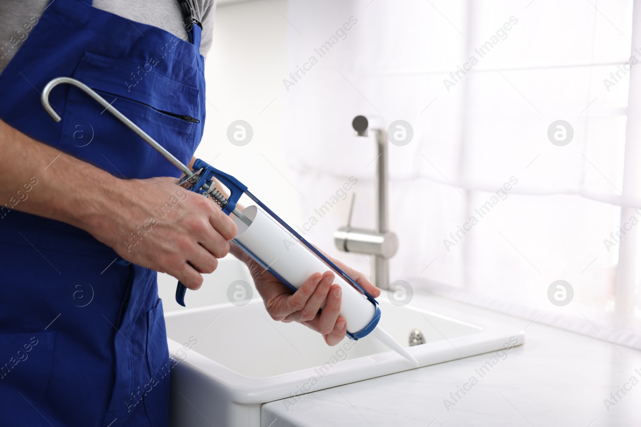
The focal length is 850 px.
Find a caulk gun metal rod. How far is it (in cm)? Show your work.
Pixel: (113, 111)
Opposite edges: (48, 83), (192, 173)
Size in the image = √((192 - 48)² + (173 - 83)²) = 170 px
True size ≈ 17.2 cm
Distance from the camera = focal length × true size / size in the image = 850 × 17.2 / 170 = 86.0 cm
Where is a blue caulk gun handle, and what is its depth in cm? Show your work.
Pixel: (200, 189)
Opposite edges: (181, 305), (220, 170)
Size in the image = √((220 - 181)² + (305 - 170)²) = 141 px
True size ≈ 15.1 cm
Distance from the camera = focal length × true size / size in the image = 850 × 15.1 / 141 = 91.0 cm
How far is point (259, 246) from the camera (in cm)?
94.1
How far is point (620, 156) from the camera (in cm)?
121.3
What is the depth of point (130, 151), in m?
0.942
